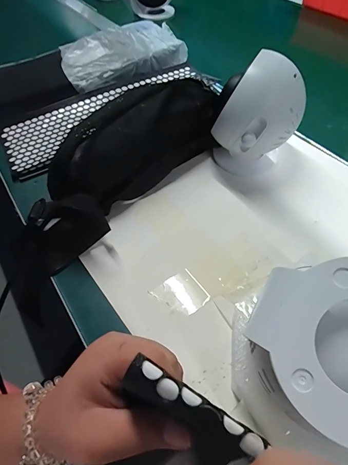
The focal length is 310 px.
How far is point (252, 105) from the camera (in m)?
0.337
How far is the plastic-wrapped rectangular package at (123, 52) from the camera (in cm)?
57.6
